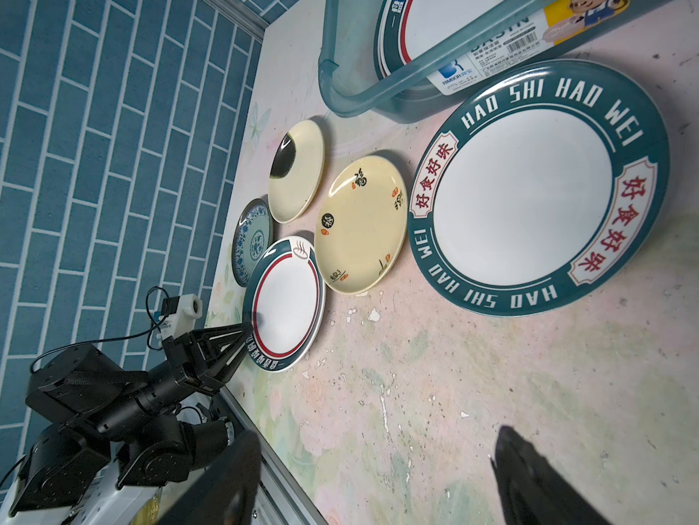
the surface at (147, 121) z-depth: 637 millimetres
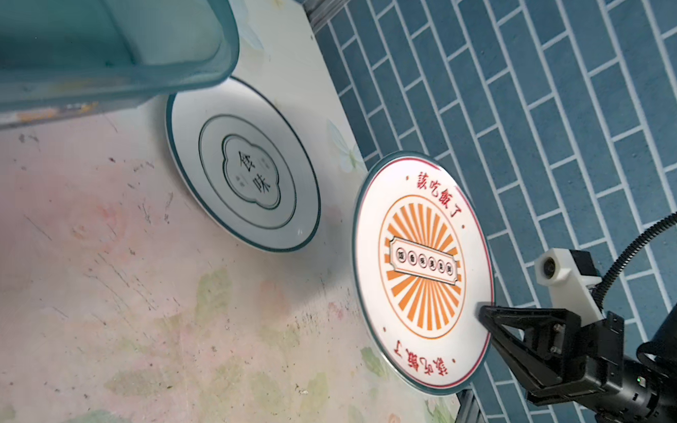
the surface at (131, 338) z-depth: 230 millimetres
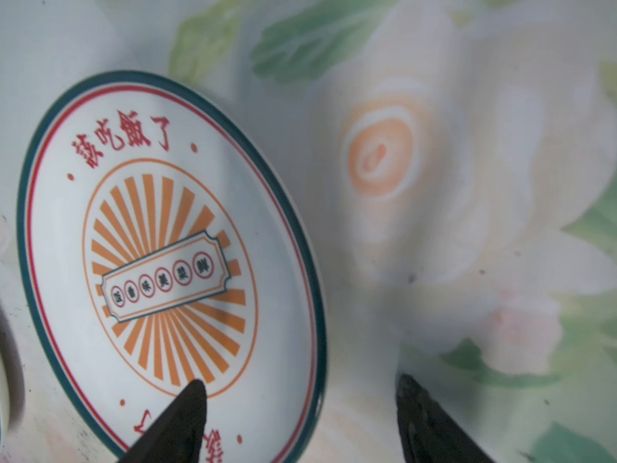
the surface at (528, 371) z-depth: 81 millimetres
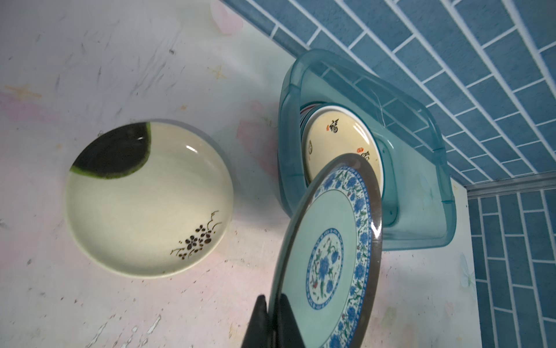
the surface at (355, 209) z-depth: 159 millimetres
